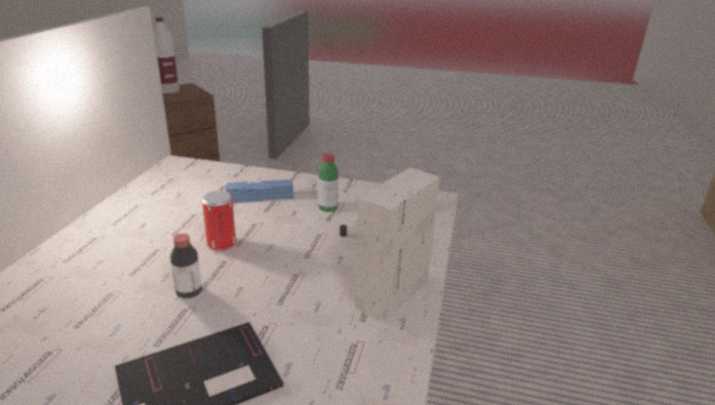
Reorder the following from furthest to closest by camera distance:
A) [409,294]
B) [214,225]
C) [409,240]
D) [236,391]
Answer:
[214,225] → [409,294] → [409,240] → [236,391]

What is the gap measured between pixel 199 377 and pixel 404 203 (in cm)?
43.4

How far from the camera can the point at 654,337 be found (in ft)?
6.481

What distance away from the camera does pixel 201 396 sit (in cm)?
79.1

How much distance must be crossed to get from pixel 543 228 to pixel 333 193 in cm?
166.7

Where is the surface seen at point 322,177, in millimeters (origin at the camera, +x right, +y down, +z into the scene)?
(-86, -60, 1281)

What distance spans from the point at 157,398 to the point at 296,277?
371 mm

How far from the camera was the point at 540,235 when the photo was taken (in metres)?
2.583

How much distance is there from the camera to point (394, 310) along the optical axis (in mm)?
989

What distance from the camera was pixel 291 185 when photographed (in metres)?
1.362

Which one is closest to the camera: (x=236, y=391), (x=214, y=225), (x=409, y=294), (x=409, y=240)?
(x=236, y=391)

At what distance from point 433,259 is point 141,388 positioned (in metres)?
0.631

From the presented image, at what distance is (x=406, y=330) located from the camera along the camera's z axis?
95.1 centimetres

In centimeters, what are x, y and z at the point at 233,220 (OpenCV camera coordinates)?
(-27.4, 4.1, 114.2)

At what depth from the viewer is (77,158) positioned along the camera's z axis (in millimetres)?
1222

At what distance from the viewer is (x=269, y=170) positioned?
5.017 feet

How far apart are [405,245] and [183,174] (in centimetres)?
82.0

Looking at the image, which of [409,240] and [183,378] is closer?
[183,378]

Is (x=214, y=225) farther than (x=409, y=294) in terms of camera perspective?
Yes

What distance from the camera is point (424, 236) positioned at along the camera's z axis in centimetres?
99.3

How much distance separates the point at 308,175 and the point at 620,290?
4.855 ft

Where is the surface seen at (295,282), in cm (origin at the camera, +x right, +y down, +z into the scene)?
(-12.6, 16.3, 106.3)
